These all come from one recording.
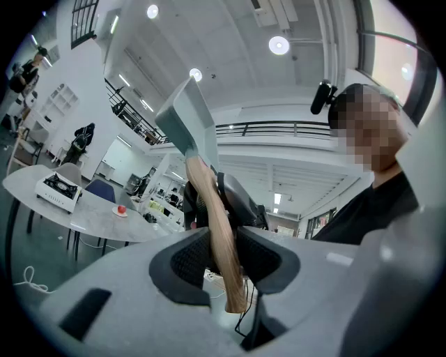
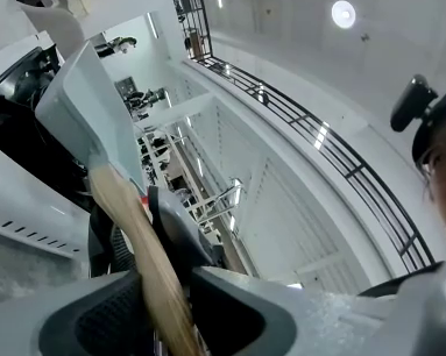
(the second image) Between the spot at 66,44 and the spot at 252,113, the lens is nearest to the spot at 66,44.
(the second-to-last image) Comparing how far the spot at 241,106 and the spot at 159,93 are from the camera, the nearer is the spot at 241,106.
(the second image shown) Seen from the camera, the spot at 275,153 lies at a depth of 2.32 m.
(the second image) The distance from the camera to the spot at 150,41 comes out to 3.81 m.
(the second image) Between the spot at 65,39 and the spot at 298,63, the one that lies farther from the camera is the spot at 298,63.
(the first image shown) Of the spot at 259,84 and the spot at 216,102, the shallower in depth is the spot at 259,84.
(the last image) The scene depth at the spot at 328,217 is 1.81 m.
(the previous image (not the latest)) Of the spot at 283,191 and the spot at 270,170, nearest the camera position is the spot at 270,170.
